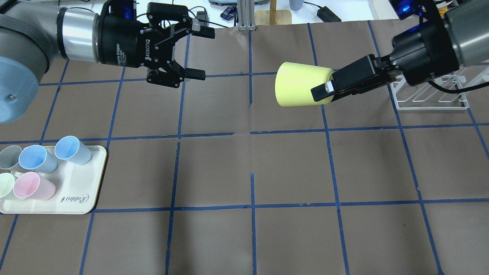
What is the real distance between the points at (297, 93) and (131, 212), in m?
0.631
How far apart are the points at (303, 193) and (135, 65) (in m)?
0.579
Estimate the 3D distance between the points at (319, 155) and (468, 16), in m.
0.572
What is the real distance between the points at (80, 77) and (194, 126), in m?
0.514
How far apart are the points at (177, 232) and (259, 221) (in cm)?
23.9
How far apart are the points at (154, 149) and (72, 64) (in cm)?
52.6
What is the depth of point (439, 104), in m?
0.891
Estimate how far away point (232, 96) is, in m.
0.948
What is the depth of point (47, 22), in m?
0.365
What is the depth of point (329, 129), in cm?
87.4
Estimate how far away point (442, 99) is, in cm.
89.3
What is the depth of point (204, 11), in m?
1.213
